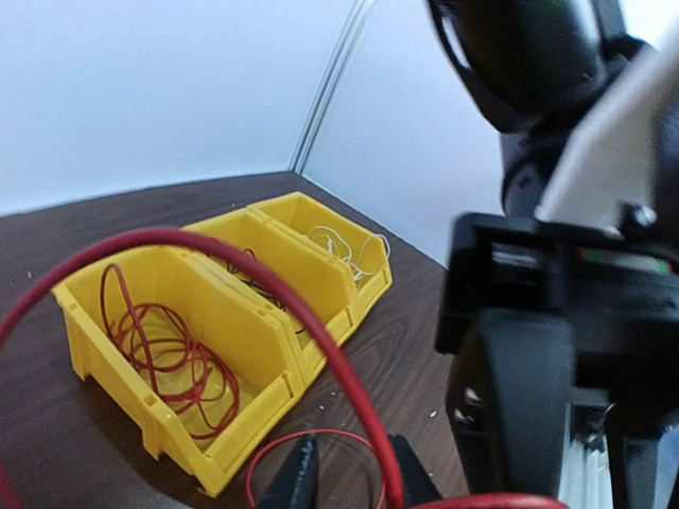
[request] Need to know the nearer one: the spot at x=370, y=79 or the spot at x=539, y=311.
[reply] spot at x=539, y=311
[request] I want to know how far the spot at x=311, y=178 is from the camera. Give it in cm. Number only.
[reply] 85.1
[request] How distant is the spot at x=539, y=311 from the spot at x=370, y=79? Give it in cm. Number only.
[reply] 76.7
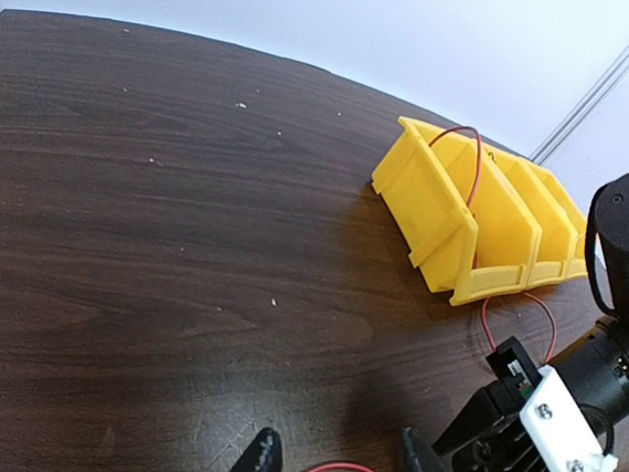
[request] Need to know the nearer one: the spot at x=414, y=210 or the spot at x=522, y=357.
[reply] spot at x=522, y=357
[request] I want to know how far the spot at x=522, y=395 is from the camera. Give it in cm. Number only.
[reply] 15.6
[request] How distant is the spot at x=345, y=355 from the spot at x=522, y=357? Give it in cm. Number only.
[reply] 11.7
